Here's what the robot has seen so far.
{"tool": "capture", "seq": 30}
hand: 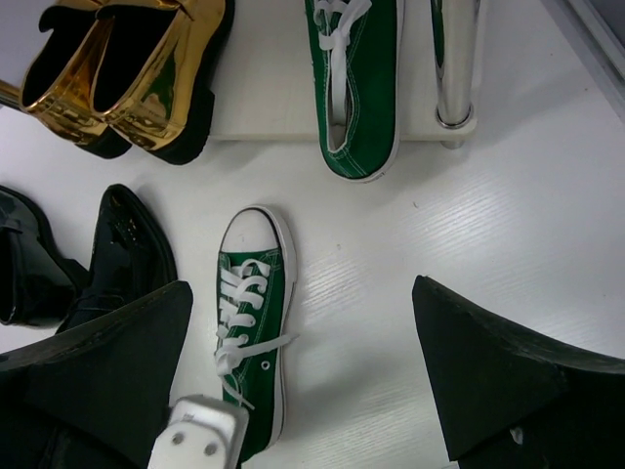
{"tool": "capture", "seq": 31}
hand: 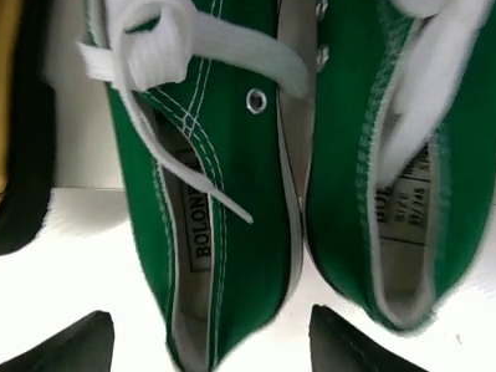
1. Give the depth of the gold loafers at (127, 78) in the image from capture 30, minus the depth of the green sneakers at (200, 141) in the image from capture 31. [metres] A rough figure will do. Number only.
0.21
